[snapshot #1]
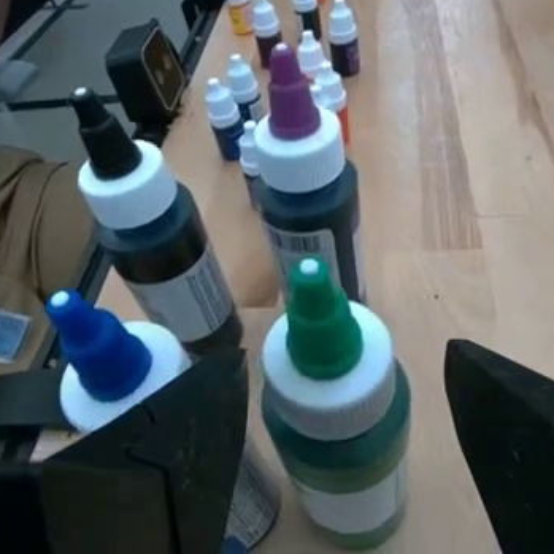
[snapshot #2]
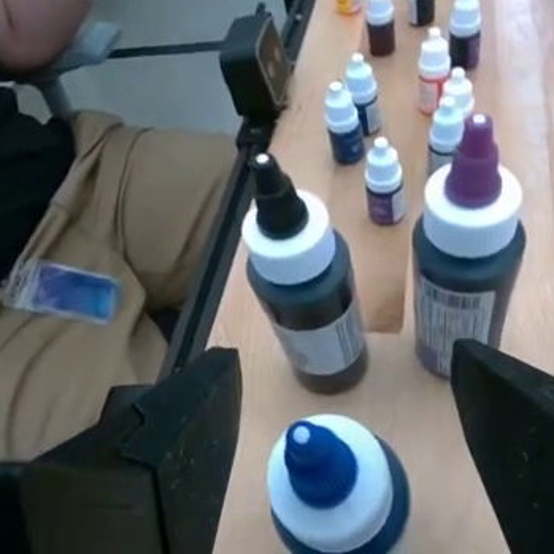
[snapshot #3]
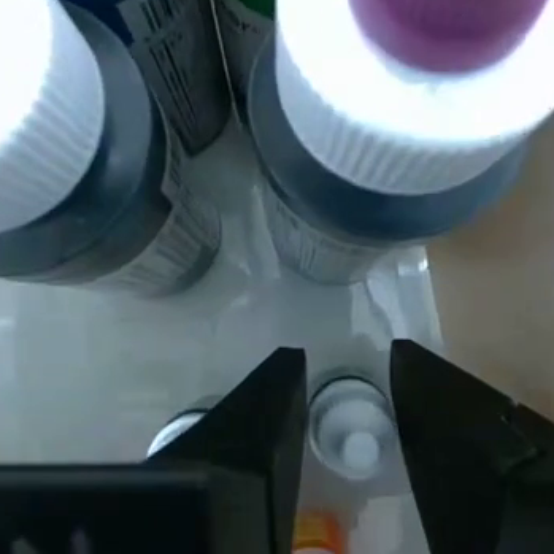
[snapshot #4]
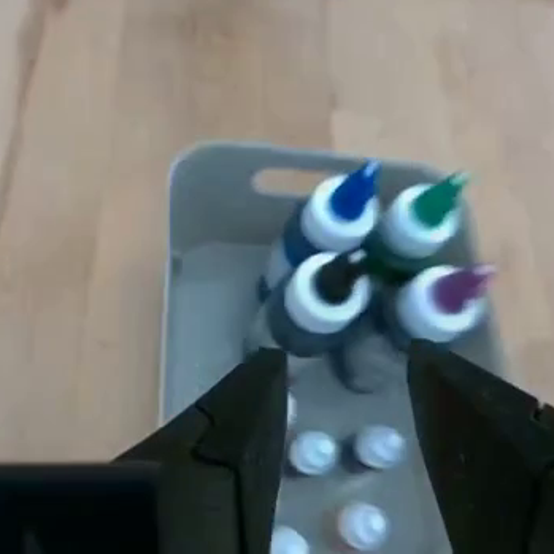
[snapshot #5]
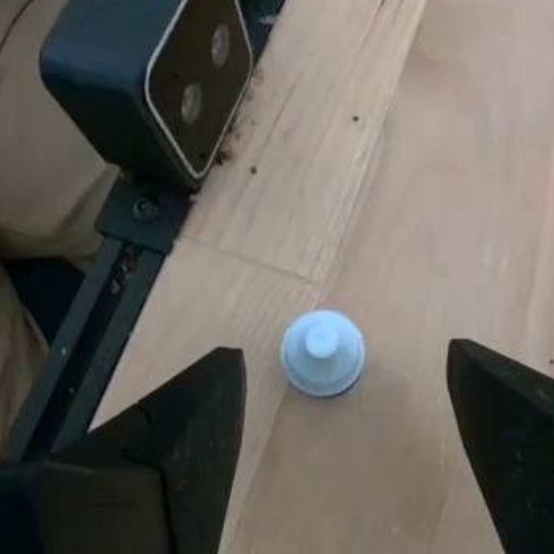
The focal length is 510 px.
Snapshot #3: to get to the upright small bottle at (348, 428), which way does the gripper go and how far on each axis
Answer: 0.1 centimeters left, 0.9 centimeters down, 1.1 centimeters back.
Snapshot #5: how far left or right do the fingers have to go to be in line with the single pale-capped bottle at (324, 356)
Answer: 0.6 centimeters left.
